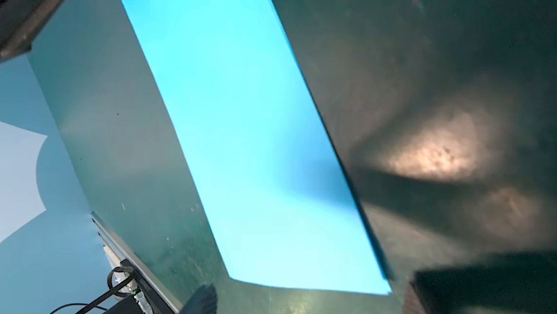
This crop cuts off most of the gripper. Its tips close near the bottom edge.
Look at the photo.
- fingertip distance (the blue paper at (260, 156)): 54 millimetres
